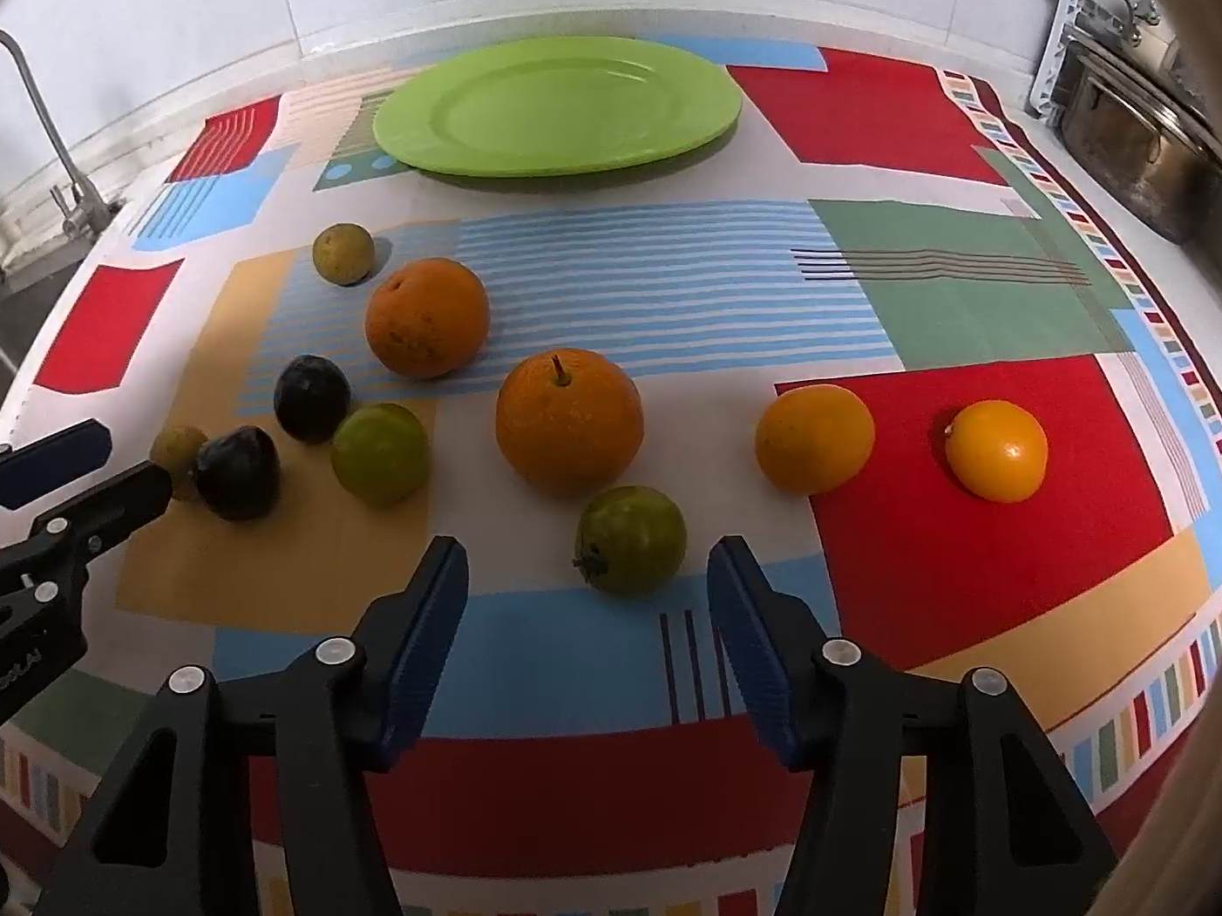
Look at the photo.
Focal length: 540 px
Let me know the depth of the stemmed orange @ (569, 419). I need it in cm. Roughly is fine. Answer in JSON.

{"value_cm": 13}

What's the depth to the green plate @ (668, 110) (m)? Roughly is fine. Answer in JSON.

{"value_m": 0.28}

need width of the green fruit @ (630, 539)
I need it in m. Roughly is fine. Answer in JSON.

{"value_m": 0.03}

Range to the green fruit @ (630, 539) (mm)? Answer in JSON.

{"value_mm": 120}

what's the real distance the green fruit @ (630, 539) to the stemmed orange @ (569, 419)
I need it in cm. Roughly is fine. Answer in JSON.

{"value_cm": 3}

